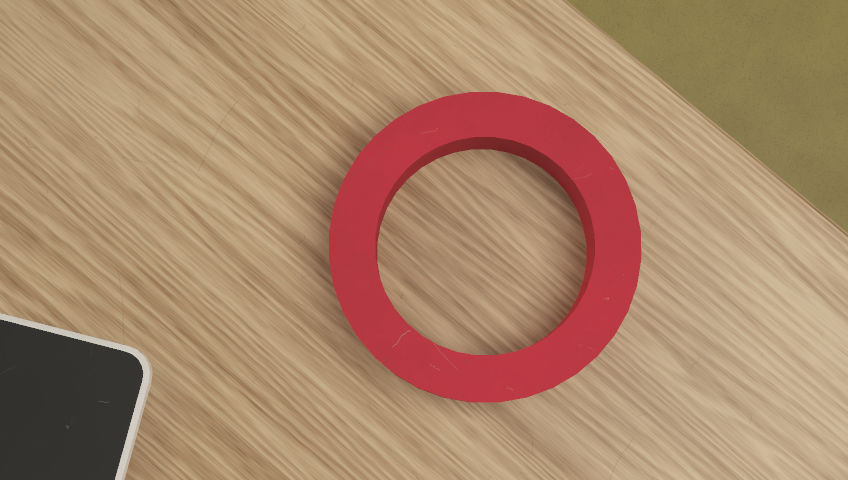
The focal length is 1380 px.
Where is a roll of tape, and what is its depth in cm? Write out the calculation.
Location: (532, 143)
Edges: (329, 247), (640, 247)
Size in the image = 640 - 329 = 311 px
Real size ≈ 10.7 cm
Distance = focal length · real size / size in the image = 1380 · 10.7 / 311 = 47.5 cm
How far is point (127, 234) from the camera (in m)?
0.501
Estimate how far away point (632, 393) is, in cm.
49.5
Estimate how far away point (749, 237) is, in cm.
50.2
